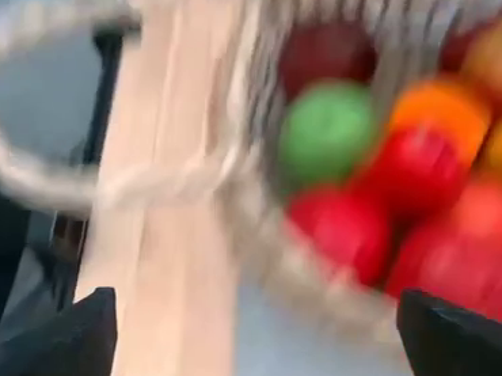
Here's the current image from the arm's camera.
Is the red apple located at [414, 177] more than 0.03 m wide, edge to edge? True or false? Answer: True.
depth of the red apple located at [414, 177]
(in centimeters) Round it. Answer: About 25 cm from the camera.
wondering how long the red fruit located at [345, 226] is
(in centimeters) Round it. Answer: I'd say 6 cm.
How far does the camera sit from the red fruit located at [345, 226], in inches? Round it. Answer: I'd say 10 in.
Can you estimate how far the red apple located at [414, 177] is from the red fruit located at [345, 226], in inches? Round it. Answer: About 2 in.
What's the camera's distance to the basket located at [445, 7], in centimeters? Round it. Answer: Close to 38 cm.
